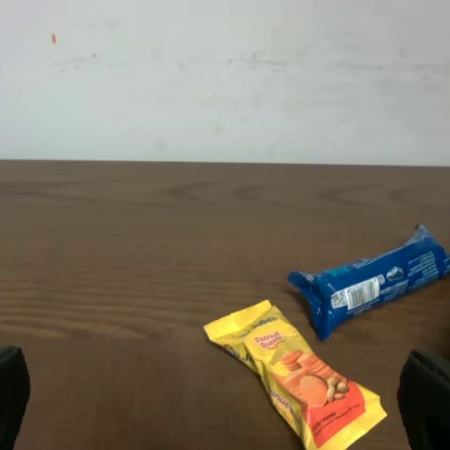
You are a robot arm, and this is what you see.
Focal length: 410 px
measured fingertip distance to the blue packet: 25.7 cm
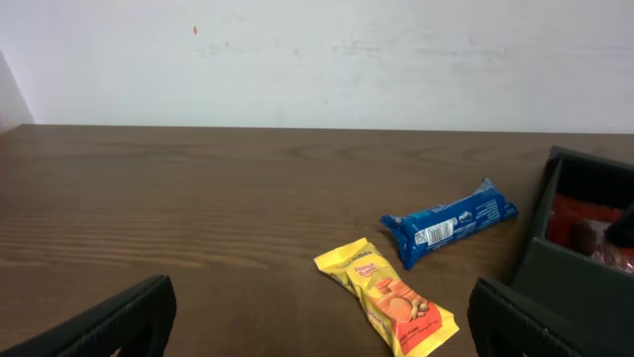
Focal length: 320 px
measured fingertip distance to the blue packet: 25.5 cm
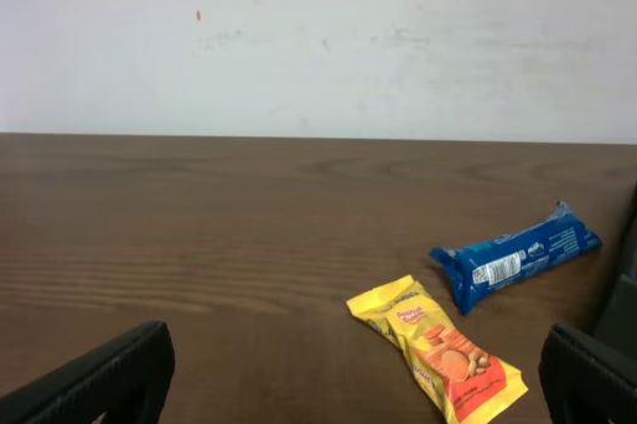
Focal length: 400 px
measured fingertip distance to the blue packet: 24.4 cm
